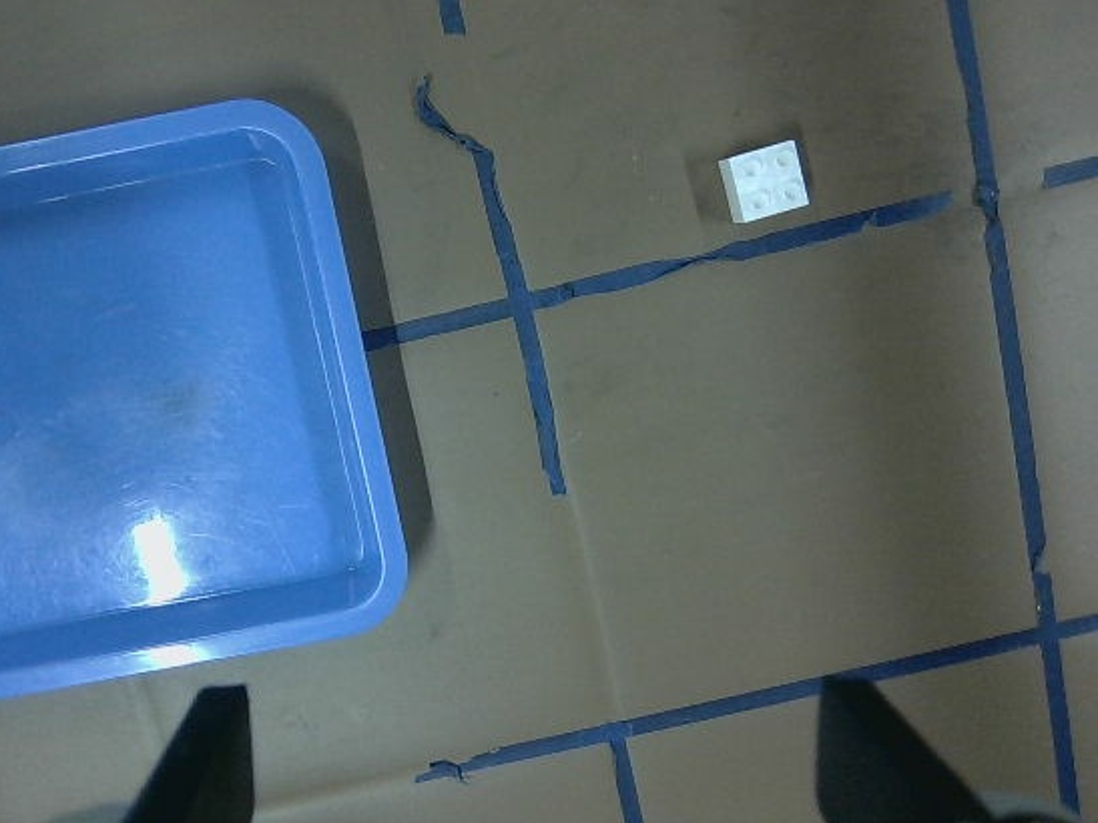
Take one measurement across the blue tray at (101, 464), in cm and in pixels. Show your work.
Actual span ≈ 26.4 cm
Edges: (21, 146), (117, 675)
Apparent span = √((117 − 21)² + (675 − 146)²) = 538 px
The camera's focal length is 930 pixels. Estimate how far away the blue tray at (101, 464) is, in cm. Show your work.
Depth = focal length × actual span / apparent span = 930 × 26.4 / 538 = 45.6 cm
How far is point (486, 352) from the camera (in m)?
0.473
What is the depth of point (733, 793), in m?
0.513
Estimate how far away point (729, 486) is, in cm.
48.5
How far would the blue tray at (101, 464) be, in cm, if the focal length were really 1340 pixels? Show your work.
Depth = focal length × actual span / apparent span = 1340 × 26.4 / 538 = 65.8 cm
